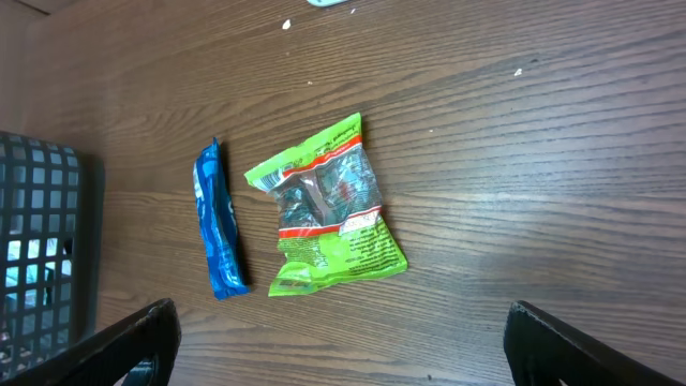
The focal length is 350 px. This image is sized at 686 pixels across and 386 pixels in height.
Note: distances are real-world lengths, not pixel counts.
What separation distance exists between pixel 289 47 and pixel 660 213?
389mm

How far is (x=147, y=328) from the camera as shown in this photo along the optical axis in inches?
3.16

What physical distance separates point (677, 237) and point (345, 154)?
261 mm

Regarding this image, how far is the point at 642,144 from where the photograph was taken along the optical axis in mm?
256

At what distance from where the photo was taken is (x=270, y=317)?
1.354 ft

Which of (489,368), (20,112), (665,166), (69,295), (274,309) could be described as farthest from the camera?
(20,112)

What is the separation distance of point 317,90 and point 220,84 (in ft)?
0.53

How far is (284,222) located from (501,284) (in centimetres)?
21.4

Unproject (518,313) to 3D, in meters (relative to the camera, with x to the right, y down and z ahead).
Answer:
(0.046, 0.031, 0.088)

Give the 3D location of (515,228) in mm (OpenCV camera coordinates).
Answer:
(149, 32, 294)

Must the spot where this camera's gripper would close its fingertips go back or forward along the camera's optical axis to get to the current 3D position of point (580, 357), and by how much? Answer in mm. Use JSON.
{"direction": "back", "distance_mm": 29}

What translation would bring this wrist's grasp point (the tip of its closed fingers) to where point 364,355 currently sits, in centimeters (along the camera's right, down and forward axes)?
(2.6, 13.3, 25.9)

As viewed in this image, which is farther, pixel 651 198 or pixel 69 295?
pixel 69 295

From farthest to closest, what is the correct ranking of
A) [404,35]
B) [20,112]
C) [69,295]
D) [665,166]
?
[20,112] > [69,295] > [404,35] > [665,166]

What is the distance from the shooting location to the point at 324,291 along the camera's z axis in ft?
1.25

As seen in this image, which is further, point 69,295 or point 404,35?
point 69,295

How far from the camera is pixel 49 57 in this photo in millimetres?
727

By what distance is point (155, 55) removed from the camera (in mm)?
550

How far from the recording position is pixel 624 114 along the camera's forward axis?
26.2 cm

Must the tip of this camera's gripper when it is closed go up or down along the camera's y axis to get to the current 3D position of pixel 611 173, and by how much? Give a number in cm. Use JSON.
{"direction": "up", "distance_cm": 4.9}

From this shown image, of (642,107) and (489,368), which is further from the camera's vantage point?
(489,368)

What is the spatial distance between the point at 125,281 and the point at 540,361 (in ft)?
2.05

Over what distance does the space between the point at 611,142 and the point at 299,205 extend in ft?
0.90

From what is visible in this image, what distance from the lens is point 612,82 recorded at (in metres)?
0.27

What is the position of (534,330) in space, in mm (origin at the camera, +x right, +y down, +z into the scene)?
(45, 33, 81)

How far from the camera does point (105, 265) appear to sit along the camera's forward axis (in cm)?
58.7

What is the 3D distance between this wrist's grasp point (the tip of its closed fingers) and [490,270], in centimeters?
24.7
